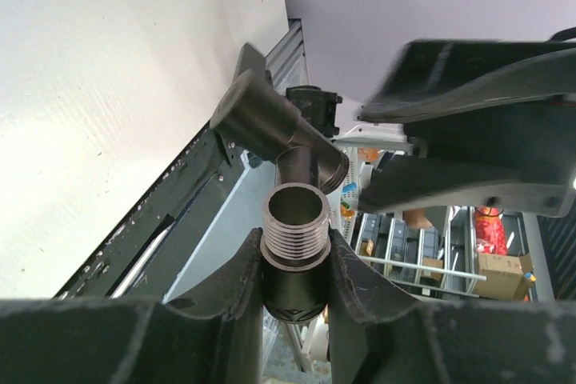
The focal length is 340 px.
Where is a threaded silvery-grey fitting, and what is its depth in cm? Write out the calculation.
Location: (296, 244)
Opposite edges: (295, 182), (295, 270)
Size in the image = 270 - 182 = 88 px
Real size ≈ 3.0 cm
Distance from the camera = focal length * real size / size in the image = 340 * 3.0 / 88 = 11.6 cm
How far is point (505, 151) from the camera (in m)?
0.195
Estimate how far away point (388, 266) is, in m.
4.378
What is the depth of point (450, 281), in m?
4.262
